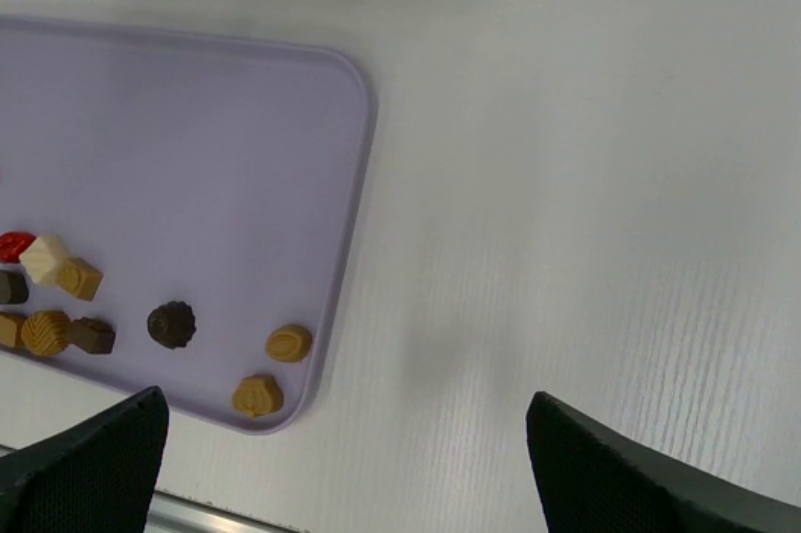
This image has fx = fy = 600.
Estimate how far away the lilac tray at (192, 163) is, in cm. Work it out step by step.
Actual span: about 22.4 cm
Edges: (120, 388), (169, 32)
Apparent span = sqrt((169 - 120)^2 + (388 - 32)^2) = 359 px
Distance from the camera = focal length * actual span / apparent span = 600 * 22.4 / 359 = 37.4 cm
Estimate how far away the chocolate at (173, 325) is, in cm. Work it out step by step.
Actual span: about 2.7 cm
Edges: (148, 325), (195, 325)
Apparent span = 195 - 148 = 47 px
Distance from the camera = focal length * actual span / apparent span = 600 * 2.7 / 47 = 34.5 cm
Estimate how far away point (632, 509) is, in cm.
9.3
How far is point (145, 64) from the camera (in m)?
0.369
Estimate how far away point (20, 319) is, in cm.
39.2
